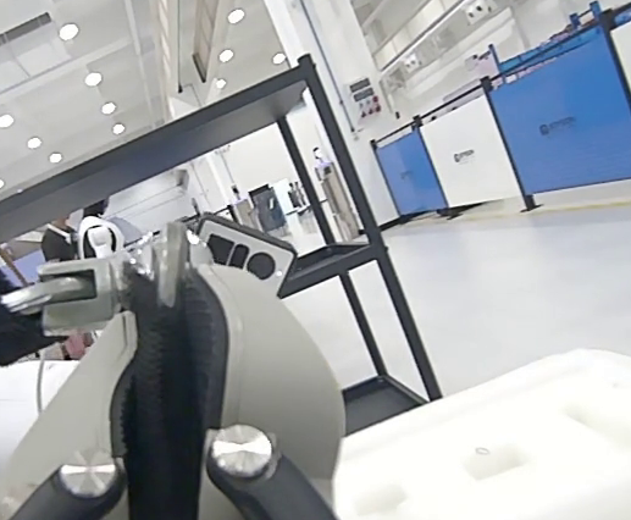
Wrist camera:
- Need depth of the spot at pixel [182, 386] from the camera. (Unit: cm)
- 11.6 cm from the camera.
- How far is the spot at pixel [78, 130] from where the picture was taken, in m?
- It's roughly 7.630 m from the lens.
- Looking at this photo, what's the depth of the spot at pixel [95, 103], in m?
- 7.694 m from the camera.
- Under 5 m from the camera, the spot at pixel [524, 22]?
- No
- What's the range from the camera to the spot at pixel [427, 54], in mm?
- Close to 7547 mm.
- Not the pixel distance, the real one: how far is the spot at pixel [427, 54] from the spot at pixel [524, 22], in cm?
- The distance is about 107.0 cm.
